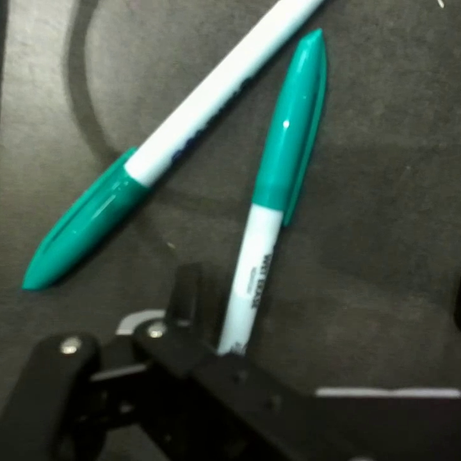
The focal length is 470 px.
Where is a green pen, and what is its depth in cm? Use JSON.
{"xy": [294, 125], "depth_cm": 14.0}
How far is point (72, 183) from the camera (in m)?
0.152
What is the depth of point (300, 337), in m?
0.162
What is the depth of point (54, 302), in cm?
16.0
